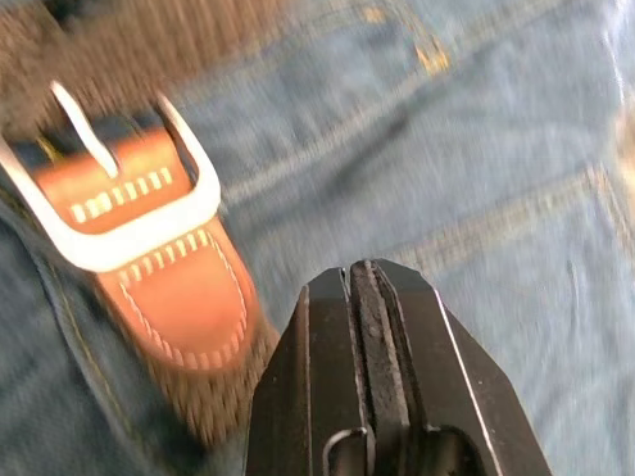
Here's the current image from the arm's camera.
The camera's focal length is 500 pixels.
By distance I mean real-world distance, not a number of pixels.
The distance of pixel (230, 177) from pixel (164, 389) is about 6.0 cm.
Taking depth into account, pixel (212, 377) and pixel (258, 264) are 3.7 cm apart.
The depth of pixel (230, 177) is 14.1 cm.
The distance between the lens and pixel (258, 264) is 13.9 cm.
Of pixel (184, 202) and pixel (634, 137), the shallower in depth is pixel (184, 202).
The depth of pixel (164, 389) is 11.2 cm.
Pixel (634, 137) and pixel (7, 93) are 28.9 cm apart.
